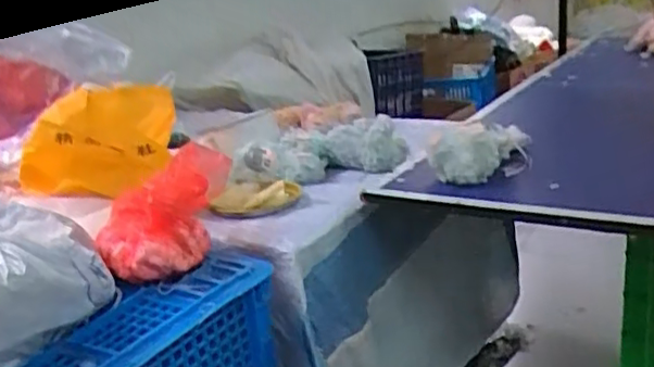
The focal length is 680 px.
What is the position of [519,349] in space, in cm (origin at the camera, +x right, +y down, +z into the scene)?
(41.0, 35.3, 144.2)

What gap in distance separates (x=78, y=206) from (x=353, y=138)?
41.8cm

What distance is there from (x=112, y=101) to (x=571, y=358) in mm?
1049

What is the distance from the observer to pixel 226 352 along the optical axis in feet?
2.453

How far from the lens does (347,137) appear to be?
3.517ft

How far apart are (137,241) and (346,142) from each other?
430 mm

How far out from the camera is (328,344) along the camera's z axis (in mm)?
865

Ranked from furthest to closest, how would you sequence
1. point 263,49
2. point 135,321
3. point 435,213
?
point 263,49, point 435,213, point 135,321

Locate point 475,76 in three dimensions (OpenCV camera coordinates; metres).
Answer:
(0.598, -0.431, 2.731)

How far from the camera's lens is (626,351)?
3.882 ft

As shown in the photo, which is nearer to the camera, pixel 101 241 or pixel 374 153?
pixel 101 241

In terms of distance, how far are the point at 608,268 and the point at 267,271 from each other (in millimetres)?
1054

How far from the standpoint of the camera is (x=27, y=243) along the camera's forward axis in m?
0.636

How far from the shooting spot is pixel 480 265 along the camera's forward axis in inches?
55.57

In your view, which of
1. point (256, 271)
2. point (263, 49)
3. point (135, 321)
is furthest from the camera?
point (263, 49)

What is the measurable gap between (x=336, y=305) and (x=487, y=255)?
0.607m

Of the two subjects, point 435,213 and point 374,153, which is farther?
point 374,153

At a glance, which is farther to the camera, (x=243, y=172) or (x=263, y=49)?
(x=263, y=49)

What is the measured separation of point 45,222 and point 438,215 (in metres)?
0.474

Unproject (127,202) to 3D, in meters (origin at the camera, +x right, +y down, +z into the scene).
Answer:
(-0.238, 0.023, 0.810)

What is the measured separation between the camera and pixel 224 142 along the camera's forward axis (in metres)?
1.082

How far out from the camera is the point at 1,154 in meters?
1.072

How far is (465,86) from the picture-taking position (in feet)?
8.996
